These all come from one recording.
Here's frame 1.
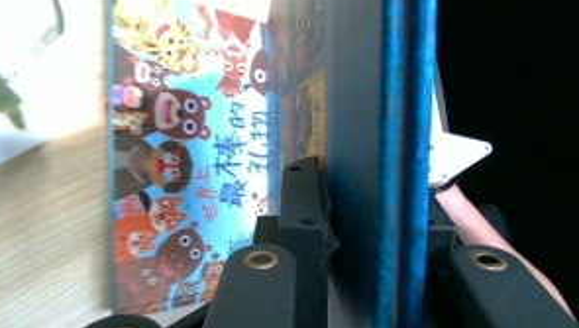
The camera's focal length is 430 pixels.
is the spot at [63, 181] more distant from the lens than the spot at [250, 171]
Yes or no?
No.

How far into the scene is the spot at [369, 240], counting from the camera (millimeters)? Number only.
72

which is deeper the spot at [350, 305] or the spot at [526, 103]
spot at [526, 103]

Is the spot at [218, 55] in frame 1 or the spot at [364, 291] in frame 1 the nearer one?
spot at [364, 291] in frame 1

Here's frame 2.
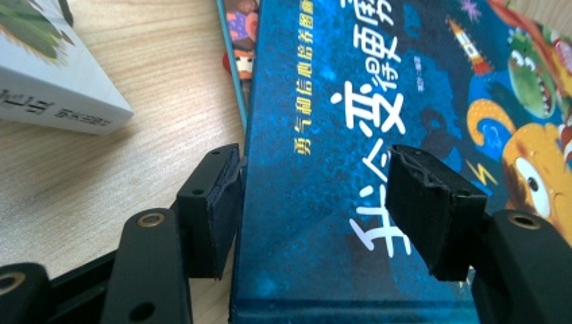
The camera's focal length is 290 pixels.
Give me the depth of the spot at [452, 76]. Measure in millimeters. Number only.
171

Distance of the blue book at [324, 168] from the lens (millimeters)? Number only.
107

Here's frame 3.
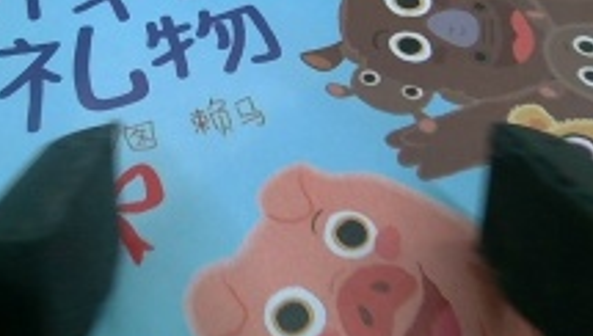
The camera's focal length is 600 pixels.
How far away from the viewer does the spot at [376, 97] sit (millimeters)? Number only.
127

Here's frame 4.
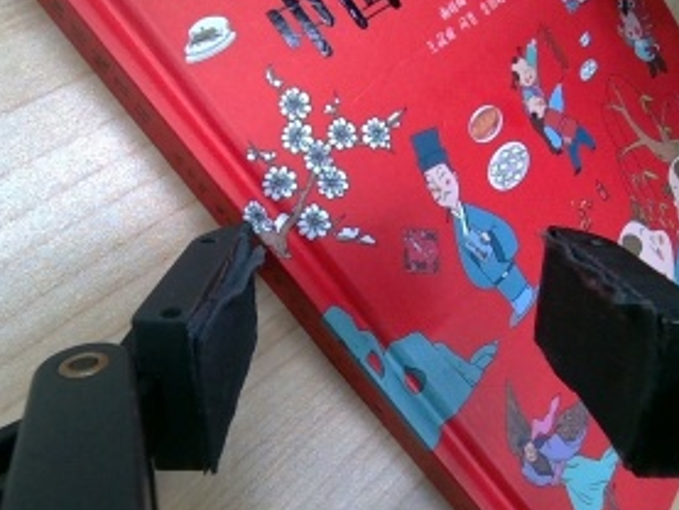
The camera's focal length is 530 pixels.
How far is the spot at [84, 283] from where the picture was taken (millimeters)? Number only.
95

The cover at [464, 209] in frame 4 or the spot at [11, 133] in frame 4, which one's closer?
spot at [11, 133] in frame 4

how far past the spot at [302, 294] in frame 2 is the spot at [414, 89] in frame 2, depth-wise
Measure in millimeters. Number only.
64

